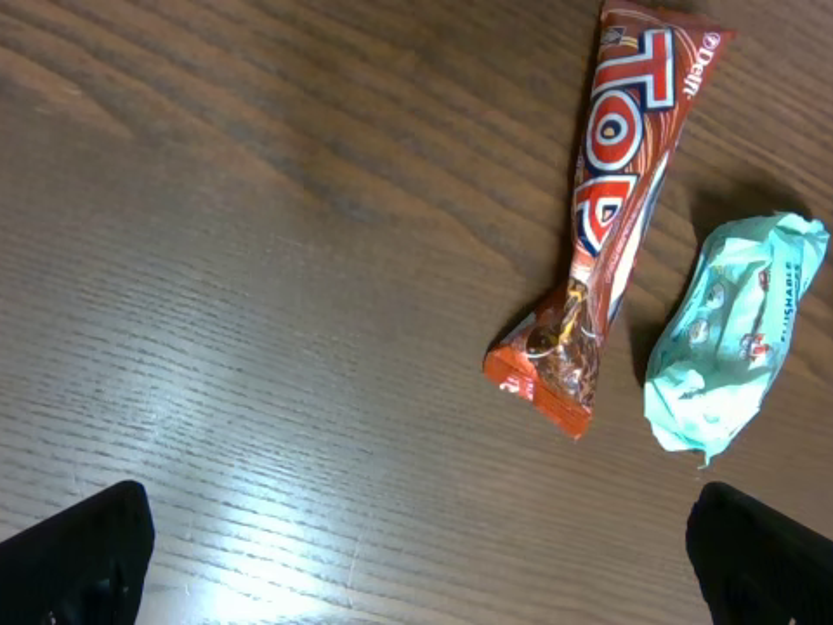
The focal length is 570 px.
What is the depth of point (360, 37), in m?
0.221
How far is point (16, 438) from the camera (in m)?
0.228
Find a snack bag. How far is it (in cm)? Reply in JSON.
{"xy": [660, 44], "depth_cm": 21.4}
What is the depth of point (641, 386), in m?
0.276
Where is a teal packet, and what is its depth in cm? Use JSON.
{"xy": [717, 358], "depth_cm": 24.3}
